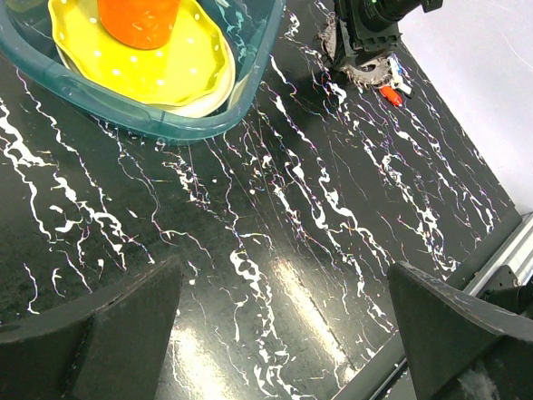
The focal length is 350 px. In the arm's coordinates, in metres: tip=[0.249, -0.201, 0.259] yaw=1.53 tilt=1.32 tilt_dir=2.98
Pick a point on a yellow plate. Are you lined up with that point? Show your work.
Yellow plate: at (174, 74)
Spot straight below the gripper: (181, 331)
Gap right in the image: about -0.055 m
Gap up in the image: about 0.294 m
Image right, in the arm's axes = (cos(yaw), sin(yaw)) = (cos(1.53), sin(1.53)) = (0.041, 0.999)
Image up, in the arm's axes = (-sin(yaw), cos(yaw)) = (-0.999, 0.041)
Move = gap right * image right + gap up * image up = -0.055 * (0.041, 0.999) + 0.294 * (-0.999, 0.041) = (-0.296, -0.043) m
Target = tip + move = (0.249, -0.201) + (-0.296, -0.043) = (-0.047, -0.244) m
Length of the move = sqrt((-0.296)^2 + (-0.043)^2) = 0.299 m
Lined up (within 0.02 m)? 0.299 >= 0.02, so no
